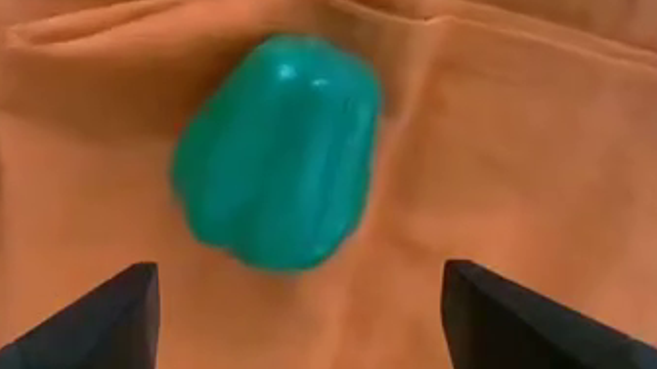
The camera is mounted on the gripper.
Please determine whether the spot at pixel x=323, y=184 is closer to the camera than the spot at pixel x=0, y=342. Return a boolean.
True
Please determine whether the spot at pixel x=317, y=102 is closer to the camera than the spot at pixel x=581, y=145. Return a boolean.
True
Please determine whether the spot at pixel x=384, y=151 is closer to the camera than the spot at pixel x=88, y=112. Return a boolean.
False
